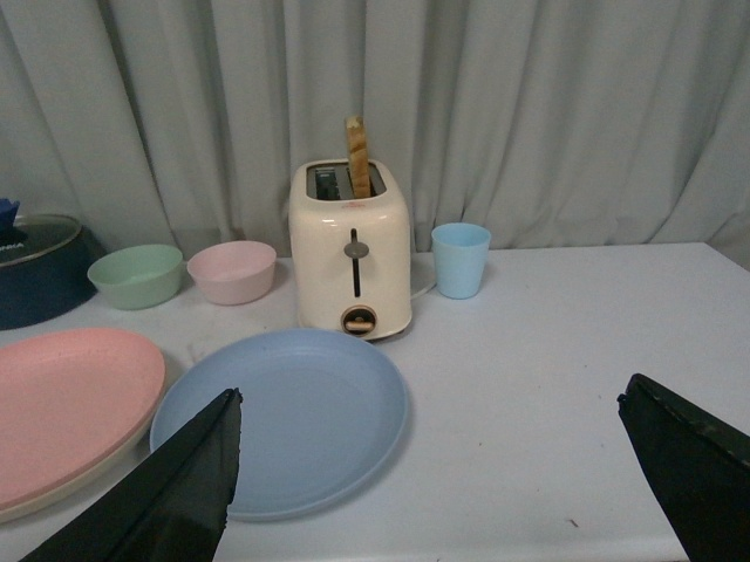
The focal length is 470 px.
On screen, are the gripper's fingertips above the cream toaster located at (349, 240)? No.
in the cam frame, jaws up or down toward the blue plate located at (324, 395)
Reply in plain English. Should be down.
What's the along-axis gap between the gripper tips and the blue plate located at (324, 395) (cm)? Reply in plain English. 27.8 cm.
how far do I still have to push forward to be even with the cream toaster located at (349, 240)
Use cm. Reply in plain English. Approx. 35.6 cm.
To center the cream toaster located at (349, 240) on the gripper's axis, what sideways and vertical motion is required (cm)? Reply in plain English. Move the gripper 3.5 cm left and 12.6 cm down.
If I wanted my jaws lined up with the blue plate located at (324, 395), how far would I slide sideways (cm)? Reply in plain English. 6.1 cm left.
